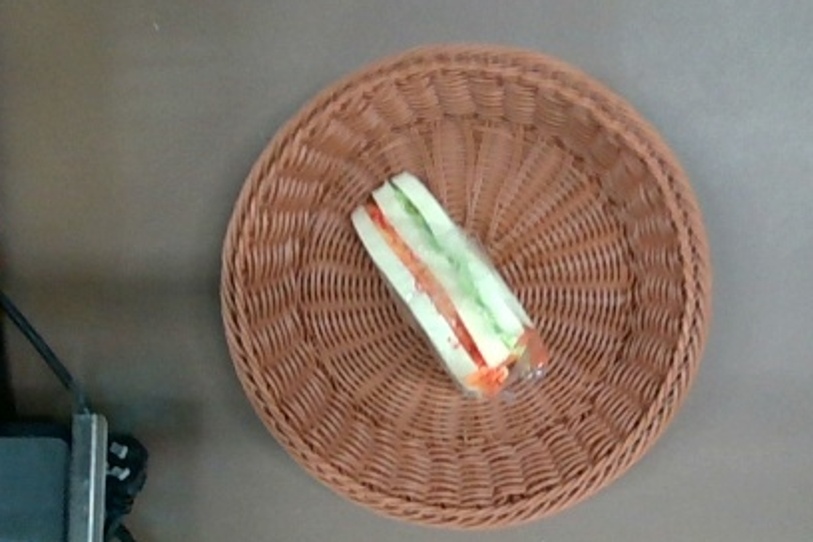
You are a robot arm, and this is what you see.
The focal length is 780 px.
What depth does the camera see the basket near (x=634, y=373) at?
Options: 802 mm | 491 mm
=> 491 mm
is the basket near (x=634, y=373) thinner than 200 mm across
Options: Yes | No
=> No
i need the depth for the sandwich near (x=451, y=283)
Options: 226 mm | 419 mm
=> 419 mm
how far is it the basket near (x=634, y=373) to the sandwich near (x=451, y=283)
Options: 148 mm | 541 mm | 228 mm | 351 mm
=> 148 mm
